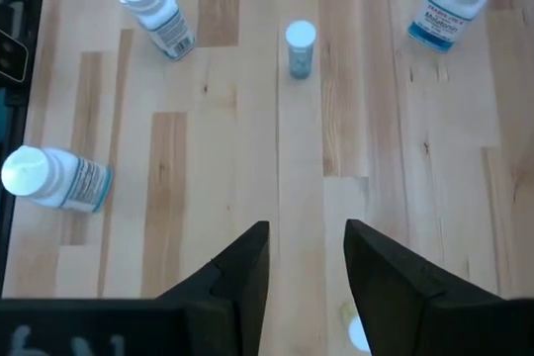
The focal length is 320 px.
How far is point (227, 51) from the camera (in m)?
0.347
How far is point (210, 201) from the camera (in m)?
0.318
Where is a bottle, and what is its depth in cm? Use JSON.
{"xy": [50, 177], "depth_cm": 25.1}
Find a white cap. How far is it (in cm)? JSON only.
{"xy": [27, 168], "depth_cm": 24.6}
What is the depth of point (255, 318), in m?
0.080
